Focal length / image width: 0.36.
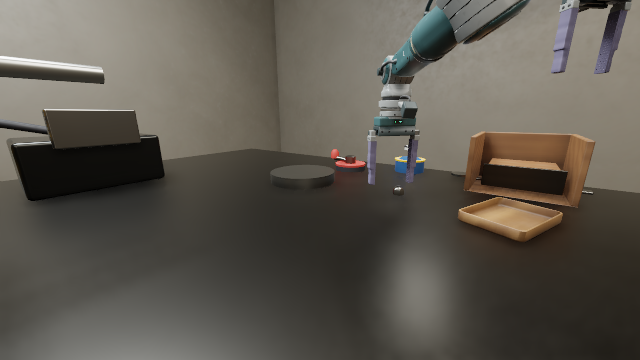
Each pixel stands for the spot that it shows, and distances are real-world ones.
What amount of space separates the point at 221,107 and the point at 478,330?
9.070 feet

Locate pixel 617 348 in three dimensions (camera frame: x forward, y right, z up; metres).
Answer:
(0.197, 0.235, -0.133)

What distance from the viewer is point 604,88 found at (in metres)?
1.49

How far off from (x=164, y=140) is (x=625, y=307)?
2.61 meters

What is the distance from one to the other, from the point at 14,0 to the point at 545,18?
3226 mm

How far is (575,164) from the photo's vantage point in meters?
0.51

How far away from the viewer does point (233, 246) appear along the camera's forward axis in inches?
14.03

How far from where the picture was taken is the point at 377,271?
296 mm

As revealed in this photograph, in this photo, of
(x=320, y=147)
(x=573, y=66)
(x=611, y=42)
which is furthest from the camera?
(x=320, y=147)

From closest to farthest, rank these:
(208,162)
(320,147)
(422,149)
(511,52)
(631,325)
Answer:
(631,325), (208,162), (511,52), (422,149), (320,147)

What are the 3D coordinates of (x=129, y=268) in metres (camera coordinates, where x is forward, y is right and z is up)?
(0.307, -0.235, -0.109)

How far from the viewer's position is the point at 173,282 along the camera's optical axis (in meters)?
0.28

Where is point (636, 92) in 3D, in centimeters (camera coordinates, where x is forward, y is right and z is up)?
(142.1, 180.5, 49.9)

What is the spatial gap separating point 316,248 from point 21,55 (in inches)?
91.02

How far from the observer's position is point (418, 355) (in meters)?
0.19

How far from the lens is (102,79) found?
14.16 inches

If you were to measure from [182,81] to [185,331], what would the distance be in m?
2.53

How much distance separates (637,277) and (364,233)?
31.0 centimetres

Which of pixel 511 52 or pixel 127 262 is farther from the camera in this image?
pixel 511 52

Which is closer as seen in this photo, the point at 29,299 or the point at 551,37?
the point at 29,299

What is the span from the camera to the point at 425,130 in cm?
215.8

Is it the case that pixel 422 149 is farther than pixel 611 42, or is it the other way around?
pixel 422 149

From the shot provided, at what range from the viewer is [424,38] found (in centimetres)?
34.3
